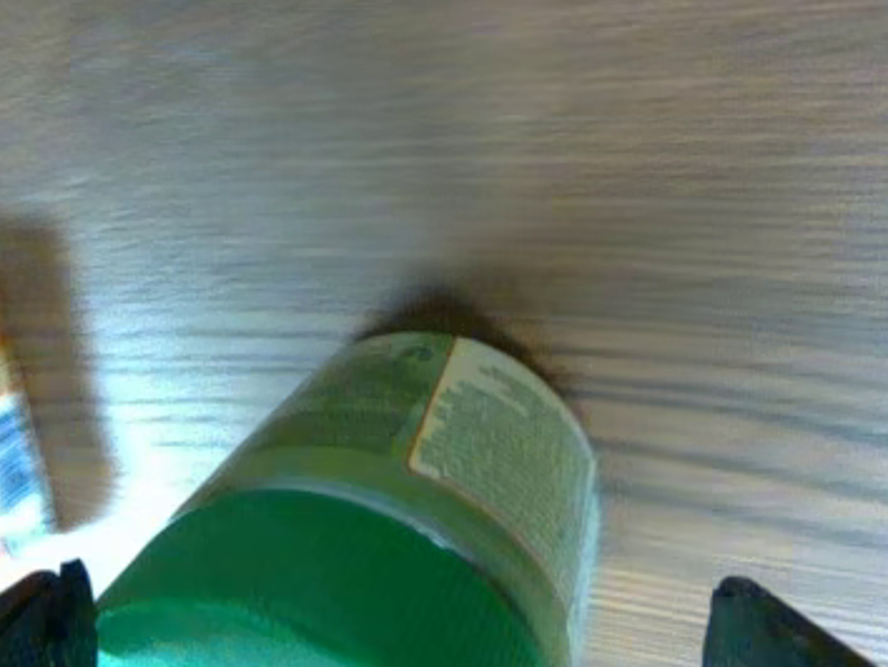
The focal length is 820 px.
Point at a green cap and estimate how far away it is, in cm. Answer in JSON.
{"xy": [322, 653], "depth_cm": 8.8}
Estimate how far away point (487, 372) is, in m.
0.14
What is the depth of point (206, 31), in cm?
15.3
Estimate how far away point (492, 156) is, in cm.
14.4
